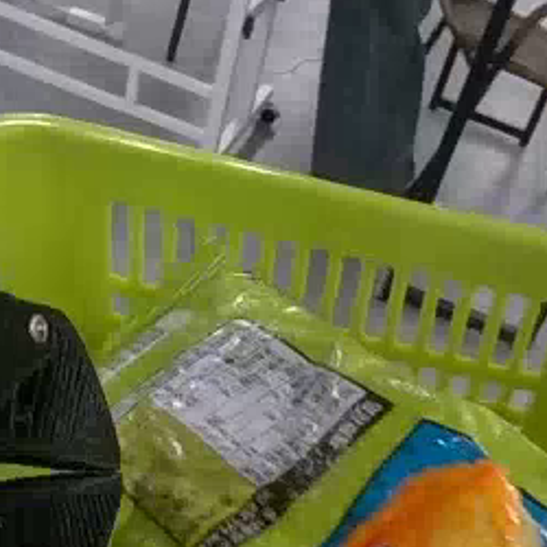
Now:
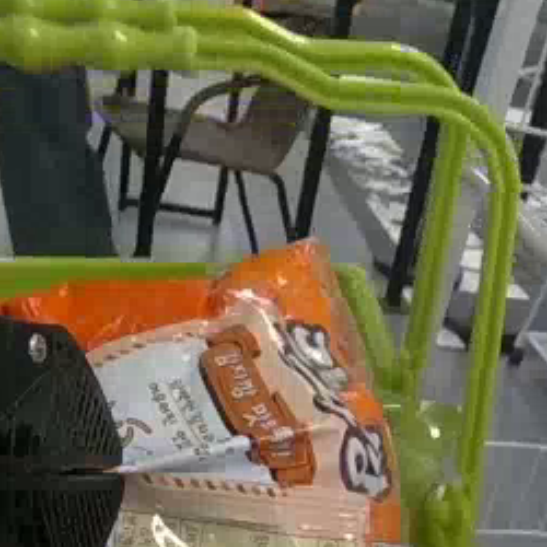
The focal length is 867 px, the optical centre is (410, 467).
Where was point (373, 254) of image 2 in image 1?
out of view
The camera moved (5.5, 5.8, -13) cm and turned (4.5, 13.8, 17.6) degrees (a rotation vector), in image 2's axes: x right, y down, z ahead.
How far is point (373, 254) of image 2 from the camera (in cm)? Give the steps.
Match in image 1: out of view, so can't triangulate
Estimated depth ≈ 297.0 cm
